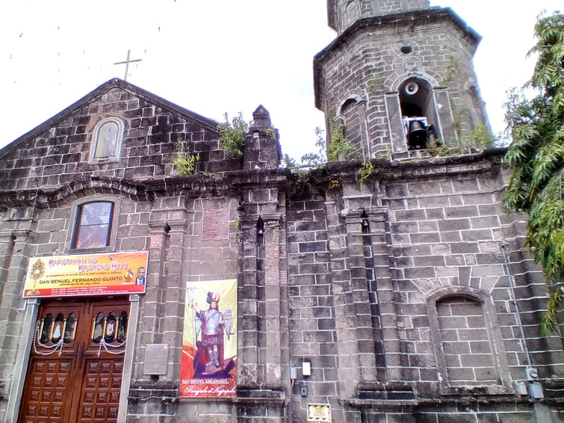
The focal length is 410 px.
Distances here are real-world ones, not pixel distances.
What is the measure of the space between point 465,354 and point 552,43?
18.4 feet

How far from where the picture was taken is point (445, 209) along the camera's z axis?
891 cm

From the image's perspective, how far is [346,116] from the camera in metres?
11.2

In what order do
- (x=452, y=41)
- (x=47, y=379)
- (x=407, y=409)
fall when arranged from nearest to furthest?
(x=407, y=409)
(x=47, y=379)
(x=452, y=41)

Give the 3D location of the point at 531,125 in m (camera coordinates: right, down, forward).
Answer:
(4.24, -1.45, 7.57)

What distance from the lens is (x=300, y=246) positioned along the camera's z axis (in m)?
8.93

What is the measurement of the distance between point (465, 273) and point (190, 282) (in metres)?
5.54

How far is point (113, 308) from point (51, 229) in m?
2.74

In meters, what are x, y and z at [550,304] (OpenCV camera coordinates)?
(4.16, 1.47, 6.75)

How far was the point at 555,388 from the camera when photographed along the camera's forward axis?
7262mm

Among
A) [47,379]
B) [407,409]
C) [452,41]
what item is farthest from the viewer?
[452,41]

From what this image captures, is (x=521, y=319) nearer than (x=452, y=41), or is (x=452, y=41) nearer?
(x=521, y=319)

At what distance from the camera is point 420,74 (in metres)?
10.7

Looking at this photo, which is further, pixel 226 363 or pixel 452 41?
pixel 452 41

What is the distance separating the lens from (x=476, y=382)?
765 centimetres

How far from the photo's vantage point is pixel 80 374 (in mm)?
8418

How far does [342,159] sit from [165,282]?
16.0ft

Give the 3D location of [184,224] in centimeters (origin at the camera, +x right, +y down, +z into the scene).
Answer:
(-223, 30, 904)

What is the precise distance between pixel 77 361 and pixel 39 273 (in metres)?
2.33

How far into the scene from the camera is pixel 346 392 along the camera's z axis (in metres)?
7.54

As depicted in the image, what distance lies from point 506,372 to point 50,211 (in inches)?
416

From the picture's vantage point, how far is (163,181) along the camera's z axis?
9296 millimetres

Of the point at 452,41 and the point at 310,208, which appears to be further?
the point at 452,41
